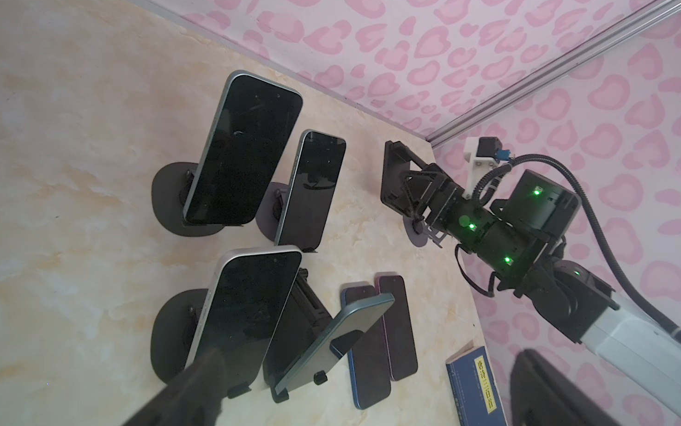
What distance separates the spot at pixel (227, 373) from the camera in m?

0.286 metres

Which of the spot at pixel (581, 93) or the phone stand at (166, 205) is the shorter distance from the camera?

the phone stand at (166, 205)

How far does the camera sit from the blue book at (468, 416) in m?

0.568 metres

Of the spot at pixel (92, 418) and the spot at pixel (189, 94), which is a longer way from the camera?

the spot at pixel (189, 94)

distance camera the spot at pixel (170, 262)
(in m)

0.334 metres

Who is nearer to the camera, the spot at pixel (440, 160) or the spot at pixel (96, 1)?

the spot at pixel (96, 1)

